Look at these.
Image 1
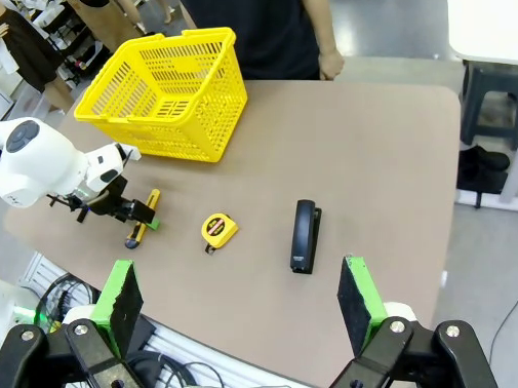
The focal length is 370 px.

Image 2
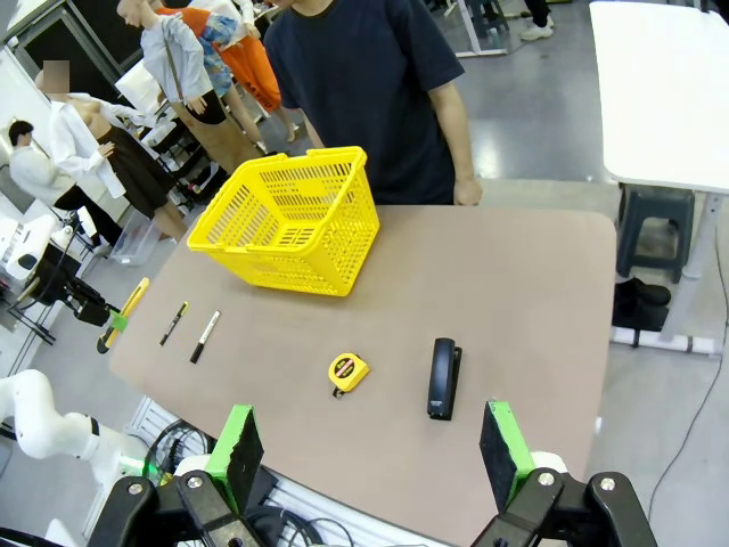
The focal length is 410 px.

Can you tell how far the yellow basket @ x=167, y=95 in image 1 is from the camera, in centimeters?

100.2 centimeters

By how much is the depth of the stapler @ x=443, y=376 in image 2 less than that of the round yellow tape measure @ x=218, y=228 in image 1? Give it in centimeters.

10.2 centimeters

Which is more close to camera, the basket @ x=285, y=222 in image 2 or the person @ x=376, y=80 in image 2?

The person

